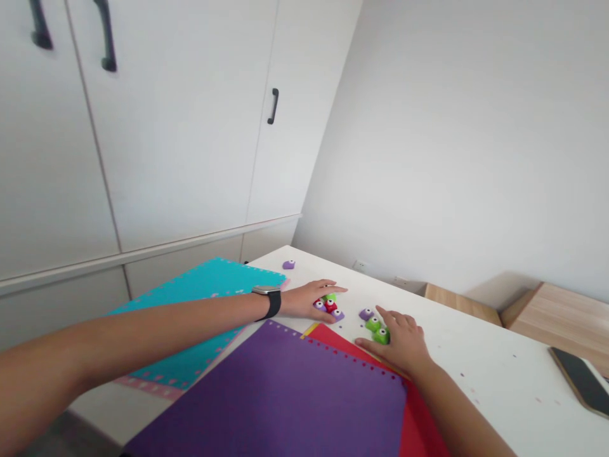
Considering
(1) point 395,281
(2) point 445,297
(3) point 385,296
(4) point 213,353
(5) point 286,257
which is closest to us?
(4) point 213,353

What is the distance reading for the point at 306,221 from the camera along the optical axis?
1237mm

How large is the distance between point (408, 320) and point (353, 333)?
12.8cm

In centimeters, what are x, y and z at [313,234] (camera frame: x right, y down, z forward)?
(6.3, 4.9, 126.2)

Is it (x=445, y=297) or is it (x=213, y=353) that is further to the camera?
(x=445, y=297)

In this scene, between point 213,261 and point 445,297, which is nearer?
point 213,261

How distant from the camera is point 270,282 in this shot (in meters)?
0.560

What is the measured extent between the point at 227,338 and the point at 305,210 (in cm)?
88.8

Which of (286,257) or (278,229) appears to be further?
(278,229)

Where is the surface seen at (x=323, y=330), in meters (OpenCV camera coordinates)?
(0.042, 0.286, 0.430)

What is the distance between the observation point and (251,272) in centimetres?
59.8

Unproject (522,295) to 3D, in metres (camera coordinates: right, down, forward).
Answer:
(1.136, 0.487, 0.774)

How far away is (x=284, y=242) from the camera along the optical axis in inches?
50.60

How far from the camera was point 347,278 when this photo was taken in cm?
60.7

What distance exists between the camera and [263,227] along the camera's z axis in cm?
103.4

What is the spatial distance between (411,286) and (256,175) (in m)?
1.105

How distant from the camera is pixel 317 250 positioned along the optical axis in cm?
133.1

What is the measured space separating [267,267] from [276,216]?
46.9 centimetres

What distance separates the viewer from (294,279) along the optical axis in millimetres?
594

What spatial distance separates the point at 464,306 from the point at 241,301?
112.7 cm

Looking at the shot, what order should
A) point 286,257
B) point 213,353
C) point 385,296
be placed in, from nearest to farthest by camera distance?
point 213,353 < point 385,296 < point 286,257

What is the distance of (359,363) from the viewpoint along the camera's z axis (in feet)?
1.173

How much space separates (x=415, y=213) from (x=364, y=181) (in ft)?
1.548
